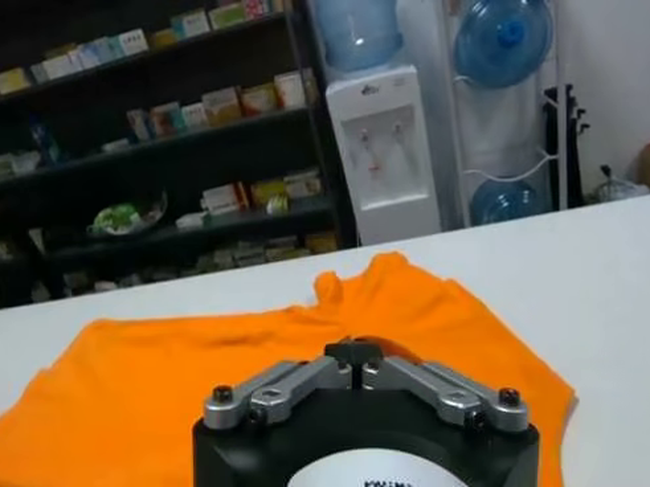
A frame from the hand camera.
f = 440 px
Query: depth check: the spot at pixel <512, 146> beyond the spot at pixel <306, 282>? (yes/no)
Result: Yes.
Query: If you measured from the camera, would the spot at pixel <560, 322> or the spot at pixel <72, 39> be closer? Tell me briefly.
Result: Closer: the spot at pixel <560, 322>
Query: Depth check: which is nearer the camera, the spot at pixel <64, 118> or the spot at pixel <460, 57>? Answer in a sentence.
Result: The nearer one is the spot at pixel <460, 57>.
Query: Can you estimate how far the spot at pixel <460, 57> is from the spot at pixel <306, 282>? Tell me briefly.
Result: Around 1.13 meters, point to point.
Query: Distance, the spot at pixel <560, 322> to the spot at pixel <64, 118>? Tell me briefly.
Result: Straight line: 2.23 meters.
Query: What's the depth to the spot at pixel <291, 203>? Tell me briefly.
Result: Around 1.80 meters.
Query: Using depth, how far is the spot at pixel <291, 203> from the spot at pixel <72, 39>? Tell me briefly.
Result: Approximately 1.15 meters.
